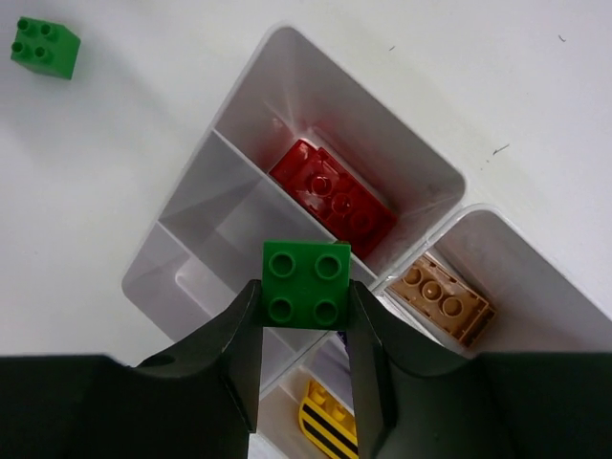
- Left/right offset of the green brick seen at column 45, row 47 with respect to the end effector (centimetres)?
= left by 17.9
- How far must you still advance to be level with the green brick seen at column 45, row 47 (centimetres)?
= 18.5
